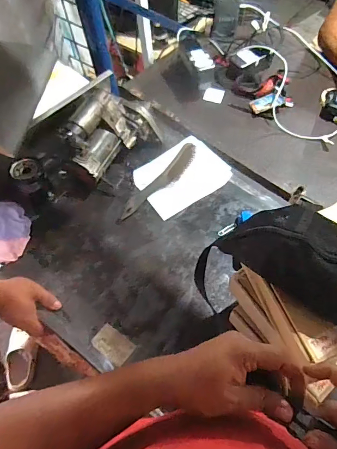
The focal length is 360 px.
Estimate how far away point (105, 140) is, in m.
0.761
